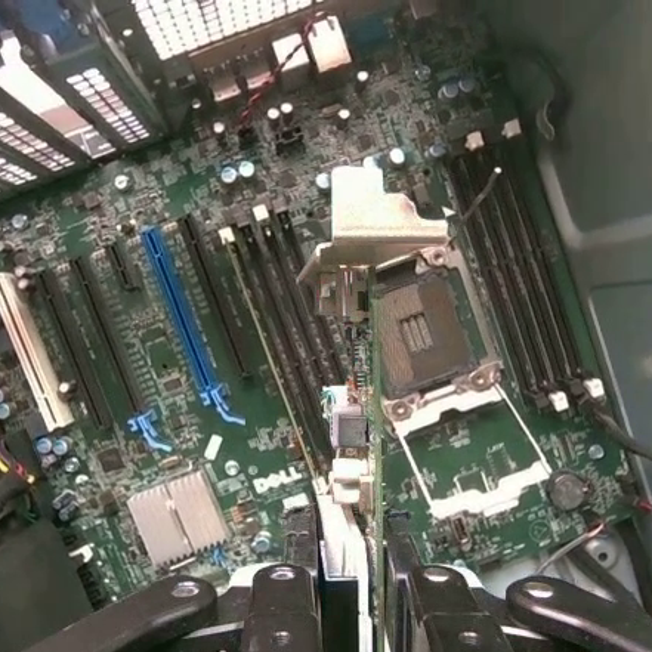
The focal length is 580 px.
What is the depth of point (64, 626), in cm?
27.5
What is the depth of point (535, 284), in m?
0.316
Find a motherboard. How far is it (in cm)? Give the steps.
Location: (200, 380)
Endpoints: (39, 465), (558, 246)
Span in the image = √((558 - 39)² + (465 - 246)²) = 563 px
Actual span ≈ 30.5 cm
Distance = focal length · actual span / span in the image = 580 · 30.5 / 563 = 31.4 cm
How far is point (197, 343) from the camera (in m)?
0.309
